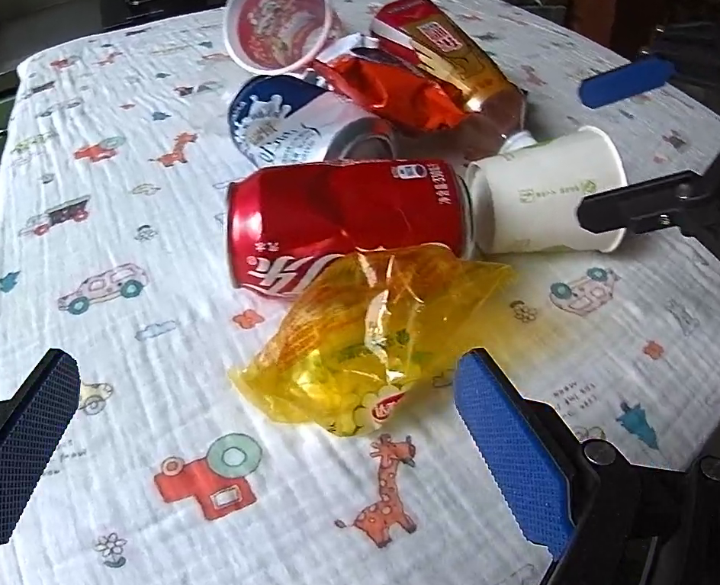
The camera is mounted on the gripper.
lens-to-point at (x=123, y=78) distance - 42.6 centimeters.
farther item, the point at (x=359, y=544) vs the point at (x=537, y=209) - The point at (x=537, y=209).
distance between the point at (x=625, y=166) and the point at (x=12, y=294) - 46.4 centimeters.
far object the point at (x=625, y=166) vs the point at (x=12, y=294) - The point at (x=625, y=166).
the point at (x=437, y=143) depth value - 35.0 centimeters.
